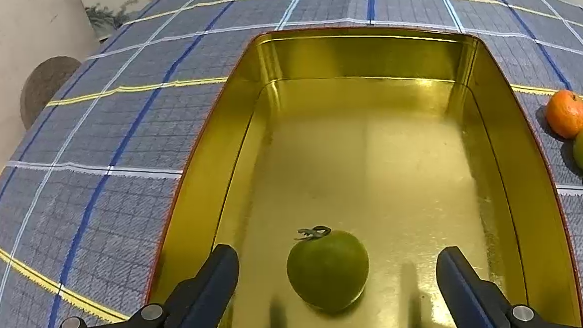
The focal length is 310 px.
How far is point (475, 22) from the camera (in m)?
0.319
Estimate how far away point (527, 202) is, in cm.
13.9
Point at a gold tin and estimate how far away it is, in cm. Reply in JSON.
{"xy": [509, 106], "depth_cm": 16.0}
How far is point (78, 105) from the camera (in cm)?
27.8
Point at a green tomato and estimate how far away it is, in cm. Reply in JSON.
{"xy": [327, 270], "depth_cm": 12.4}
